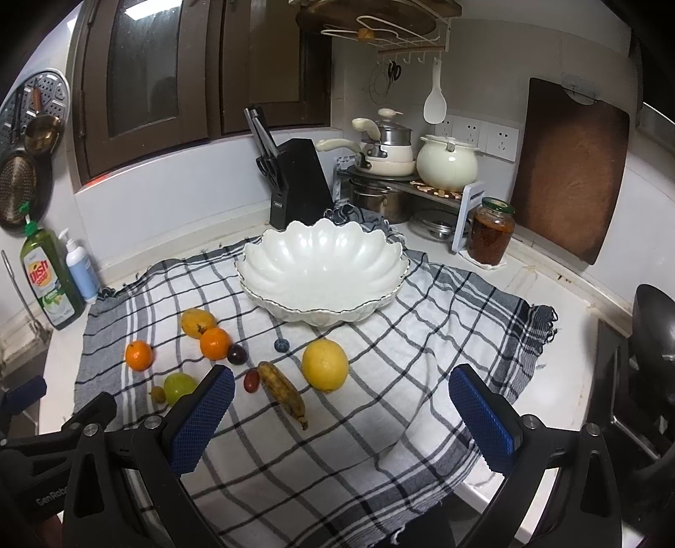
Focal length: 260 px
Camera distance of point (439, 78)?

44.3 centimeters

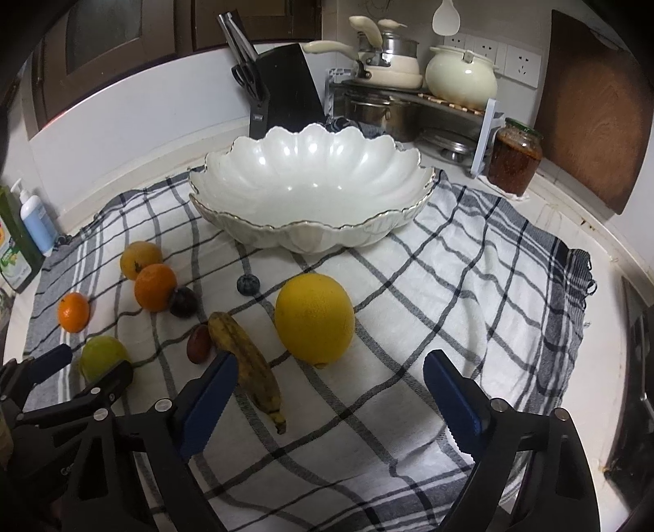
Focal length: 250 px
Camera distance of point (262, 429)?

14.4 centimeters

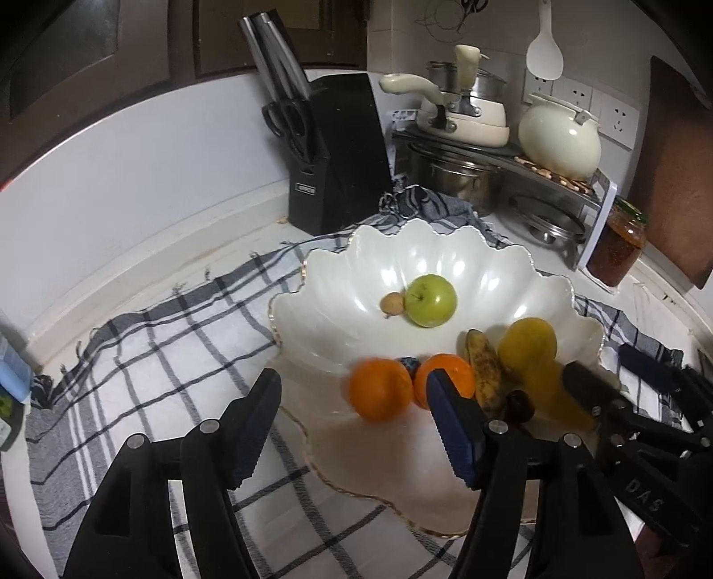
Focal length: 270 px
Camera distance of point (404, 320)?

26.3 centimeters

